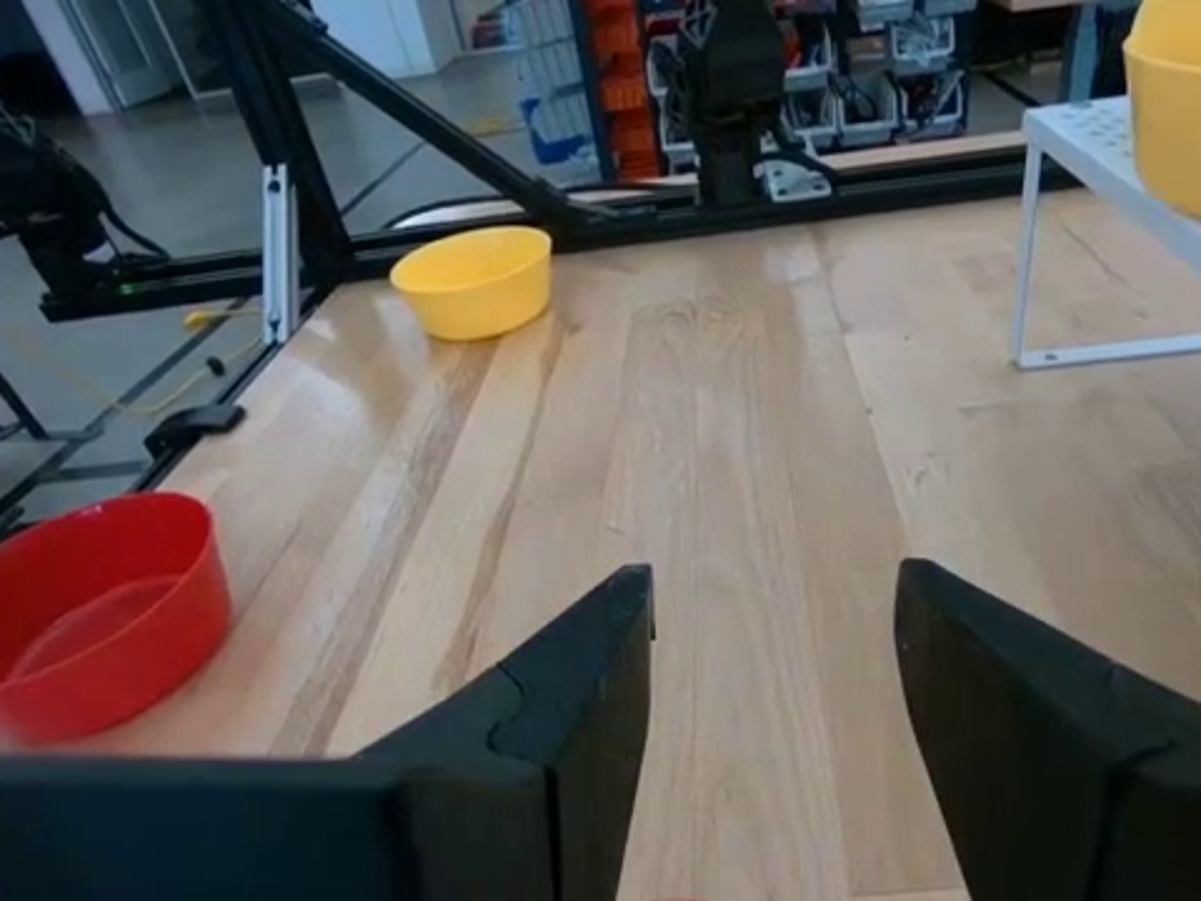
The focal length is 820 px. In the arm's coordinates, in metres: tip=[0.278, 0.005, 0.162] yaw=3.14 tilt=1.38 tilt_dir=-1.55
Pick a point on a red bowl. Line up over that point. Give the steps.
Red bowl: pixel (58, 614)
Spot straight below the gripper: below the picture
Offset right in the picture ~ -0.331 m
Offset up in the picture ~ 0.199 m
Picture right, in the arm's axes = (cos(yaw), sin(yaw)) = (cos(3.14), sin(3.14)) = (-1.000, 0.002)
Picture up, in the arm's axes = (-sin(yaw), cos(yaw)) = (-0.002, -1.000)
Move = offset right * picture right + offset up * picture up = -0.331 * (-1.000, 0.002) + 0.199 * (-0.002, -1.000) = (0.331, -0.200) m
Target = tip + move = (0.278, 0.005) + (0.331, -0.200) = (0.609, -0.195) m
Length of the move = sqrt(0.331**2 + (-0.200)**2) = 0.387 m
Lined up before moving (within 0.02 m)? 0.387 >= 0.02, so no
